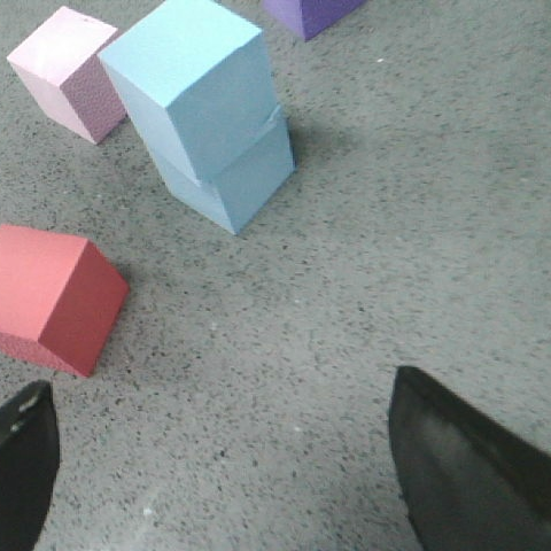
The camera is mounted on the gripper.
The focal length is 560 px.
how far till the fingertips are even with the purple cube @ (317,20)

approx. 357 millimetres

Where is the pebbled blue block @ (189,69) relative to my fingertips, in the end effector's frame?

left 17 millimetres, then up 62 millimetres, then forward 180 millimetres

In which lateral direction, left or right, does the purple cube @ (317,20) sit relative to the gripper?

right

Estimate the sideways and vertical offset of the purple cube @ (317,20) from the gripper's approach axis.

right 67 millimetres, then up 91 millimetres

